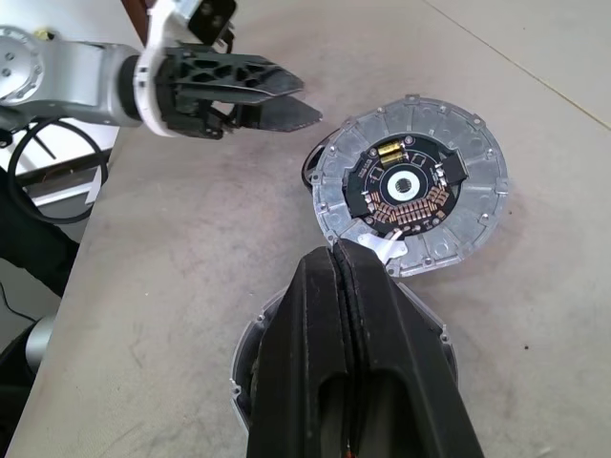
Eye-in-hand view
With the spot at pixel (539, 342) set to zero depth, the spot at pixel (168, 178) sits at 6.1 inches.
The Euclidean distance from the spot at pixel (213, 150) to the spot at pixel (539, 342) measures 11.0 inches.
Relative to the camera, the spot at pixel (587, 368) sits at a depth of 6.1 inches.
Comparing the spot at pixel (48, 389) with the spot at pixel (213, 150), the nearer to the camera is the spot at pixel (48, 389).
From where the picture was taken, the spot at pixel (506, 358) is about 6.5 inches away.
The distance from the camera to the spot at pixel (43, 82) comes out to 10.2 inches.
Taking depth into account, the spot at pixel (168, 178) and the spot at pixel (506, 358) are 10.9 inches apart.
